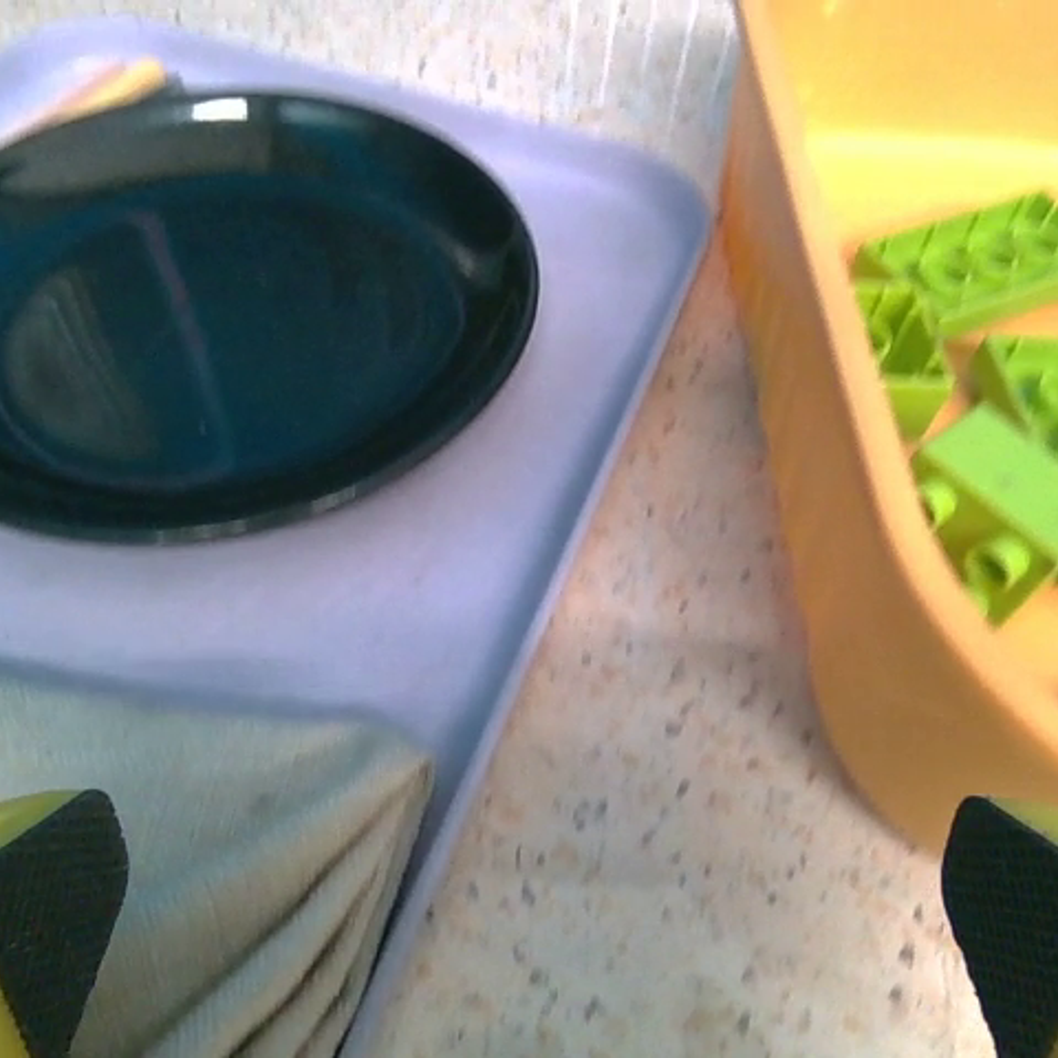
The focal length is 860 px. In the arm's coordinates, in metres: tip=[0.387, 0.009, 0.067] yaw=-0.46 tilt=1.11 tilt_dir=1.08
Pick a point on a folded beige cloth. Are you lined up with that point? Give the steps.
Folded beige cloth: at (223, 829)
Where the gripper would land if lowered straight down: (509, 943)
Error right in the image ≈ -0.041 m
Error up in the image ≈ 0.009 m
Image right, in the arm's axes = (cos(yaw), sin(yaw)) = (cos(-0.46), sin(-0.46)) = (0.896, -0.444)
Image up, in the arm's axes = (-sin(yaw), cos(yaw)) = (0.444, 0.896)
Move = error right * image right + error up * image up = -0.041 * (0.896, -0.444) + 0.009 * (0.444, 0.896) = (-0.033, 0.026) m
New position = tip + move = (0.387, 0.009) + (-0.033, 0.026) = (0.354, 0.035) m
Distance to move = sqrt((-0.033)^2 + 0.026^2) = 0.042 m
Lined up (within 0.02 m)? 0.042 >= 0.02, so no
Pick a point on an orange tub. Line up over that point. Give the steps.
Orange tub: at (873, 640)
Where the gripper would land if lowered straight down: (509, 943)
Error right in the image ≈ 0.049 m
Error up in the image ≈ 0.032 m
Image right, in the arm's axes = (cos(yaw), sin(yaw)) = (cos(-0.46), sin(-0.46)) = (0.896, -0.444)
Image up, in the arm's axes = (-sin(yaw), cos(yaw)) = (0.444, 0.896)
Move = error right * image right + error up * image up = 0.049 * (0.896, -0.444) + 0.032 * (0.444, 0.896) = (0.058, 0.007) m
New position = tip + move = (0.387, 0.009) + (0.058, 0.007) = (0.445, 0.016) m
Distance to move = sqrt(0.058^2 + 0.007^2) = 0.058 m
Lined up to begin with (within 0.02 m)? 0.058 >= 0.02, so no
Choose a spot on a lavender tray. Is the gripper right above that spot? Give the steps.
Lavender tray: at (477, 554)
Where the gripper would land if lowered straight down: (509, 943)
Error right in the image ≈ -0.008 m
Error up in the image ≈ 0.073 m
Image right, in the arm's axes = (cos(yaw), sin(yaw)) = (cos(-0.46), sin(-0.46)) = (0.896, -0.444)
Image up, in the arm's axes = (-sin(yaw), cos(yaw)) = (0.444, 0.896)
Move = error right * image right + error up * image up = -0.008 * (0.896, -0.444) + 0.073 * (0.444, 0.896) = (0.025, 0.069) m
New position = tip + move = (0.387, 0.009) + (0.025, 0.069) = (0.412, 0.078) m
Distance to move = sqrt(0.025^2 + 0.069^2) = 0.073 m
Lined up (within 0.02 m)? 0.073 >= 0.02, so no
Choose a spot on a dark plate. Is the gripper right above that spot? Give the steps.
Dark plate: at (190, 309)
Where the gripper would land if lowered straight down: (509, 943)
Error right in the image ≈ -0.079 m
Error up in the image ≈ 0.132 m
Image right, in the arm's axes = (cos(yaw), sin(yaw)) = (cos(-0.46), sin(-0.46)) = (0.896, -0.444)
Image up, in the arm's axes = (-sin(yaw), cos(yaw)) = (0.444, 0.896)
Move = error right * image right + error up * image up = -0.079 * (0.896, -0.444) + 0.132 * (0.444, 0.896) = (-0.012, 0.153) m
New position = tip + move = (0.387, 0.009) + (-0.012, 0.153) = (0.375, 0.162) m
Distance to move = sqrt((-0.012)^2 + 0.153^2) = 0.153 m
Lined up (within 0.02 m)? 0.153 >= 0.02, so no
